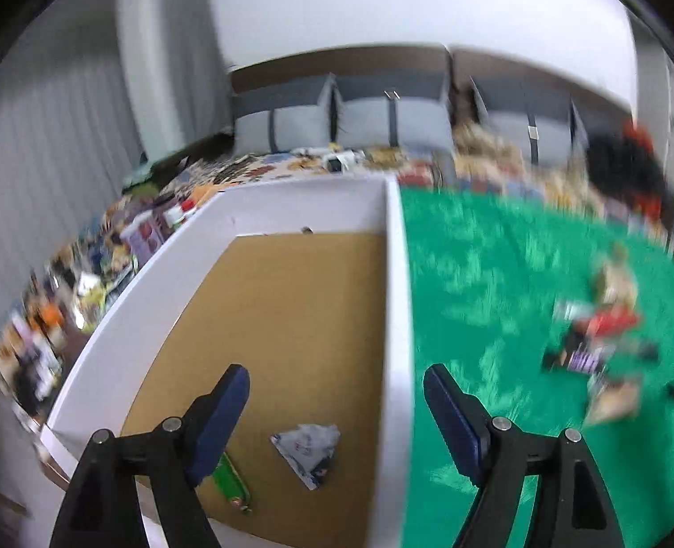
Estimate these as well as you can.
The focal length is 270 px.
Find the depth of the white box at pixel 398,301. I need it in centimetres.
18.9
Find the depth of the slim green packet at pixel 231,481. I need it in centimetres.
17.1
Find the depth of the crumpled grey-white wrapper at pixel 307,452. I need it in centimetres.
19.5
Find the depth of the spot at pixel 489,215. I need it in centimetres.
46.4
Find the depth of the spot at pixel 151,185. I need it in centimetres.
114.6
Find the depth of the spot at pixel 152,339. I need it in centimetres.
27.7
